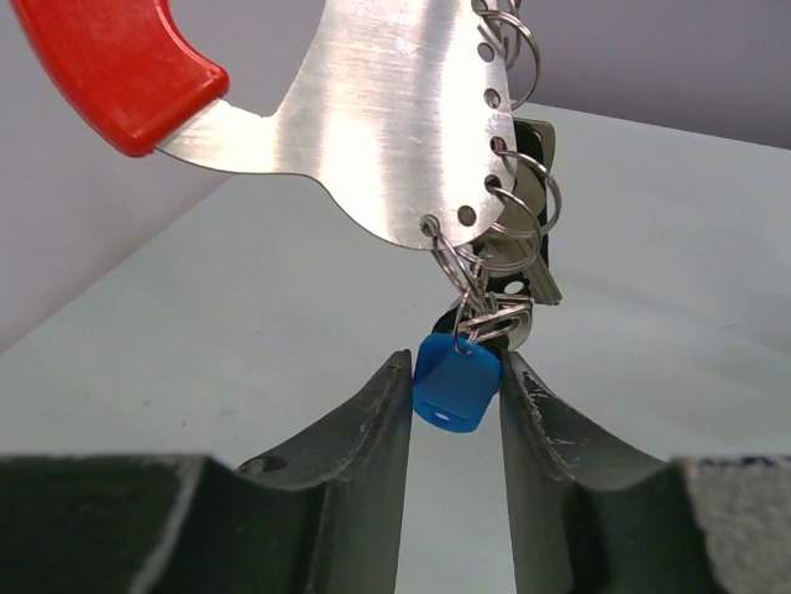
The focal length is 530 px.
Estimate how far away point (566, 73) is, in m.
0.74
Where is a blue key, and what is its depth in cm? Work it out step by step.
Pixel: (456, 380)
Edge pixels: (415, 366), (490, 400)
Size in the image = √((490 - 415)² + (400 - 366)²) = 82 px
Real size ≈ 2.1 cm
Distance from the camera = focal length · real size / size in the image = 530 · 2.1 / 82 = 13.6 cm
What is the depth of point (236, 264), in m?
0.58
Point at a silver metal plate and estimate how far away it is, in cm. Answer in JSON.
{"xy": [383, 124], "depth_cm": 10.9}
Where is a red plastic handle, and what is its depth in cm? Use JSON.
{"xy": [132, 77], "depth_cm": 7.9}
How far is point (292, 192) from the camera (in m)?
0.66
